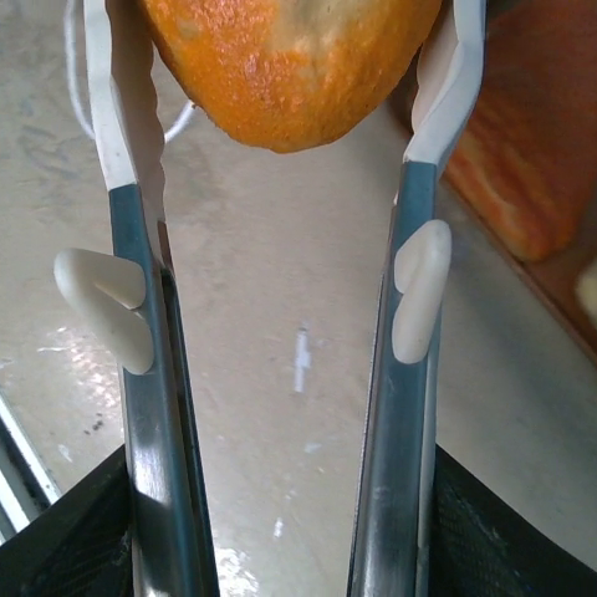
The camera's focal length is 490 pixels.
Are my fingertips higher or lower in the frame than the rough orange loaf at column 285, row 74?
Lower.
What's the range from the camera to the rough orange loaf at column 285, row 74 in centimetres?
About 10.5 cm.
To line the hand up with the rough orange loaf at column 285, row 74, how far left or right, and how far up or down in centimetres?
Right: 0.1 cm, up: 6.7 cm.
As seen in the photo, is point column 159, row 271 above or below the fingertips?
Above.
